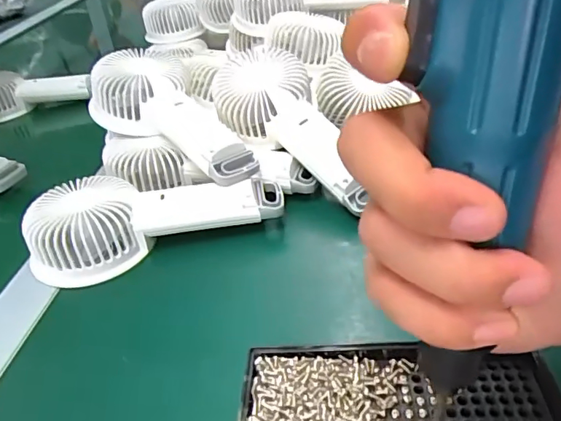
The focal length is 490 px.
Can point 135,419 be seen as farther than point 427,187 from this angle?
Yes

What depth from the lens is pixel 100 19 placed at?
1.180m

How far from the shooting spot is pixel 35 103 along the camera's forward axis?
0.595 meters

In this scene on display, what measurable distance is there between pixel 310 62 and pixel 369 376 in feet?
1.030

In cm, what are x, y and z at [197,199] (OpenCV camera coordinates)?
(-5.9, -0.8, 35.0)

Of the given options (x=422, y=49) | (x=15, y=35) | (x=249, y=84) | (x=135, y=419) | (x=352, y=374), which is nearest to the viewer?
(x=422, y=49)

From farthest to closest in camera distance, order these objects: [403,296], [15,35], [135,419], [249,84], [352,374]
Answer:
[15,35]
[249,84]
[135,419]
[352,374]
[403,296]

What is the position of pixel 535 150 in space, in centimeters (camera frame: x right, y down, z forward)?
(6.8, -1.6, 13.1)

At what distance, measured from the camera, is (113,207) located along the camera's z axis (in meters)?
0.335

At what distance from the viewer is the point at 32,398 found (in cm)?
27.3

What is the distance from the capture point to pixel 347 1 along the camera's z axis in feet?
1.645

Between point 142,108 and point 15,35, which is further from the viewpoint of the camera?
point 15,35

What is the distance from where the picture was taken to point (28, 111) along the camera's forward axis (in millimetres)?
594

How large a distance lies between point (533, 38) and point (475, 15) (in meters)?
0.014

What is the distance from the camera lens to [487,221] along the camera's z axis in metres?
0.127

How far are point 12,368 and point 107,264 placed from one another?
83 millimetres

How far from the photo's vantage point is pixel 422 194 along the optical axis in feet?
0.412

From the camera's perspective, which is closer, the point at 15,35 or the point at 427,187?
the point at 427,187

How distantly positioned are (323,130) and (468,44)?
25.4 centimetres

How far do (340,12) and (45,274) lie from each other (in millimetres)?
384

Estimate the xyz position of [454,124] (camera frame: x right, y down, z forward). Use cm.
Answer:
(4.7, -2.3, 13.2)

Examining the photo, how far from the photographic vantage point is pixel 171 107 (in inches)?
15.28

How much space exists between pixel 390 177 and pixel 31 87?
0.581m
